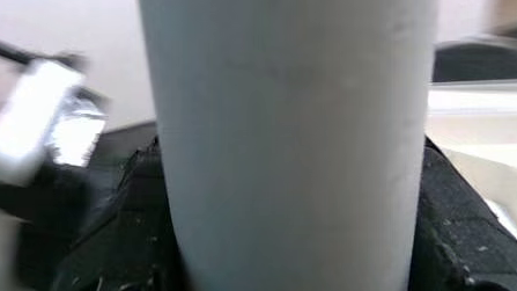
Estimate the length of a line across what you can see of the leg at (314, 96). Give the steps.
Physical size ≈ 3.3 cm
Opposite edges: (154, 96), (427, 96)
Apparent size = 427 - 154 = 273 px
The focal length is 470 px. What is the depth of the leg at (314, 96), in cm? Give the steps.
Distance = focal length * physical size / apparent size = 470 * 3.3 / 273 = 5.7 cm
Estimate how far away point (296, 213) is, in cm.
5.3
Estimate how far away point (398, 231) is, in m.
0.06
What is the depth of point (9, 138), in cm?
12.3
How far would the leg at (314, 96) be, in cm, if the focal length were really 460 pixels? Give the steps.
Distance = focal length * physical size / apparent size = 460 * 3.3 / 273 = 5.6 cm
